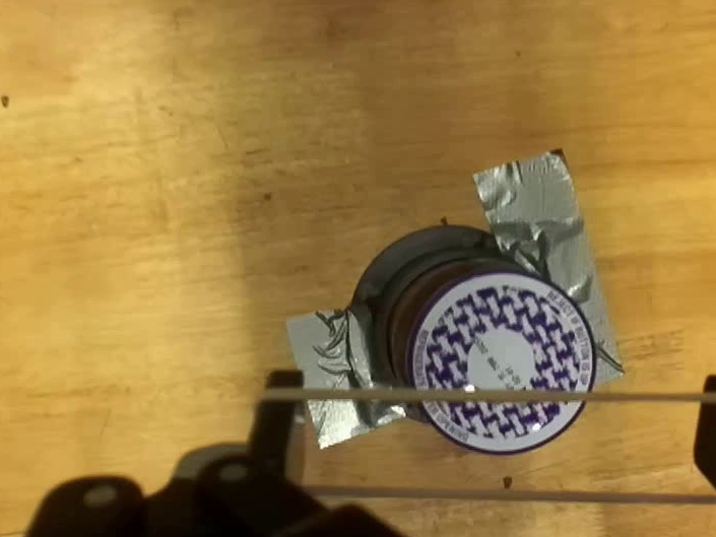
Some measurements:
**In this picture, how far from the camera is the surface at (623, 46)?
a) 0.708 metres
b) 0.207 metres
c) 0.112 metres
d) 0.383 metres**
d) 0.383 metres

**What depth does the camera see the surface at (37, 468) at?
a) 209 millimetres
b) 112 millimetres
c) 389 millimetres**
c) 389 millimetres

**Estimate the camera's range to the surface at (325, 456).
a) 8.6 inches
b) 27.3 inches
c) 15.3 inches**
c) 15.3 inches

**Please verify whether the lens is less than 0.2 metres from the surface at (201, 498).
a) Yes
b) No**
a) Yes

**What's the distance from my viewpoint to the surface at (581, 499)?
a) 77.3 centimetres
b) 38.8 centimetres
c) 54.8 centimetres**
b) 38.8 centimetres

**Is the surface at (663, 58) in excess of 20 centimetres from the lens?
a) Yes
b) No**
a) Yes

